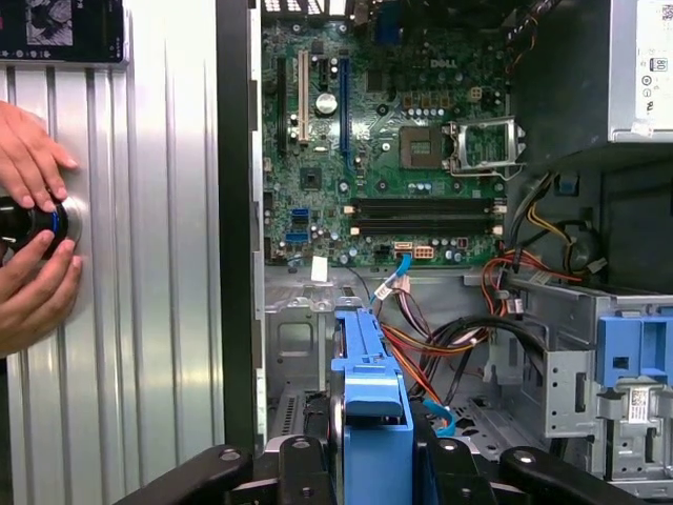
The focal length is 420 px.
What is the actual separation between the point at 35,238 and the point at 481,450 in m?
0.44

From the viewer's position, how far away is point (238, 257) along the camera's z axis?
260 millimetres

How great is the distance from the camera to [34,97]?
41.6cm

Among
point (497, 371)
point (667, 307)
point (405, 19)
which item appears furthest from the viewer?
point (497, 371)

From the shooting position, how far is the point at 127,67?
0.42 metres

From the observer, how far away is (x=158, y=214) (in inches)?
16.82

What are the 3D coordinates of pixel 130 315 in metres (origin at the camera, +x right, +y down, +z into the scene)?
(-0.214, 0.060, 0.431)

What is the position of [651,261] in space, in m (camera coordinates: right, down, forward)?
(0.279, 0.003, 0.364)

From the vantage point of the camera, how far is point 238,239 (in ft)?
0.85

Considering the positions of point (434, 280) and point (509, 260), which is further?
point (434, 280)

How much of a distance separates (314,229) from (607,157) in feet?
0.84

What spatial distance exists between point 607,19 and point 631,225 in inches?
7.72

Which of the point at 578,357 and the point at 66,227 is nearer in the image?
the point at 578,357

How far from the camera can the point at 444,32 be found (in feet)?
1.34

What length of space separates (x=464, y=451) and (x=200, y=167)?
389mm

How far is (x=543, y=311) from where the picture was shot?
13.68 inches

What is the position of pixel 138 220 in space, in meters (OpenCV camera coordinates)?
(-0.204, -0.038, 0.427)

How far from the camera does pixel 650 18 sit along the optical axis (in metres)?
0.28

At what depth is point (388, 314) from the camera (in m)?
0.43

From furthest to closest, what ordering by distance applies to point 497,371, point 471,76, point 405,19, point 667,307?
point 471,76 > point 497,371 > point 405,19 > point 667,307

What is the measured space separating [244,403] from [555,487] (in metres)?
0.20

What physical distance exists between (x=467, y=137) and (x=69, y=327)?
0.45 m

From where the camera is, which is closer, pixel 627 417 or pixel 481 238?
pixel 627 417
